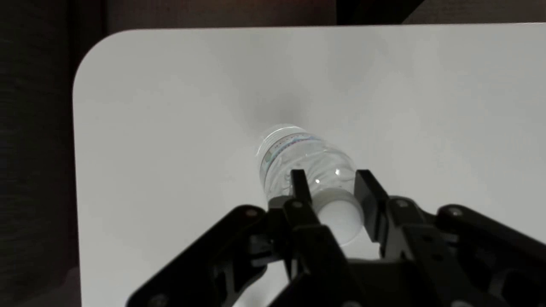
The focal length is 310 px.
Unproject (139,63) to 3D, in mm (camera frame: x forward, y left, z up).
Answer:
(374, 162, 110)

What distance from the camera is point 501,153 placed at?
1.216ft

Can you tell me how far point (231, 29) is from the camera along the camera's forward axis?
1.211 ft

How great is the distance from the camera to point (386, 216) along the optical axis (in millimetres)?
125

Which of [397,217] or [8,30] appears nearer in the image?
[397,217]

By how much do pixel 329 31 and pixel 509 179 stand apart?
0.276 m

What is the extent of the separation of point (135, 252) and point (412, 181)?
1.140 ft

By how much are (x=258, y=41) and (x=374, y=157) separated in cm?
19.6

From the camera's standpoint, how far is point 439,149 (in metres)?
0.372

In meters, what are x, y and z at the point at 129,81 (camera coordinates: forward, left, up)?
(0.376, 0.174, 0.088)

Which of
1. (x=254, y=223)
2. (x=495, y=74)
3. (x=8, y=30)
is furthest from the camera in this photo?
(x=8, y=30)

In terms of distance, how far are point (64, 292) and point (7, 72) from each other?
739 mm

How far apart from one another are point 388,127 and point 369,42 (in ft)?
0.334

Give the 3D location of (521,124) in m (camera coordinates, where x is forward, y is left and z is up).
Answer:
(0.369, -0.290, 0.036)

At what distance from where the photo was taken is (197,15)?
111.9 centimetres

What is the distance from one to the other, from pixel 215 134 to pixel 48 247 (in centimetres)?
68.1

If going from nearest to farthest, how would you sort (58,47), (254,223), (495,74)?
(254,223) → (495,74) → (58,47)

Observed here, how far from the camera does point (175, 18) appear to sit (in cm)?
112.0

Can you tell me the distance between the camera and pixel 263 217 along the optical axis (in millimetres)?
118

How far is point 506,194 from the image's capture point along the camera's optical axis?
373mm

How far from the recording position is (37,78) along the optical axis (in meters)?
0.750

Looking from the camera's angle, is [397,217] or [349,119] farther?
[349,119]

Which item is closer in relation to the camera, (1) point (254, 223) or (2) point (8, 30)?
(1) point (254, 223)
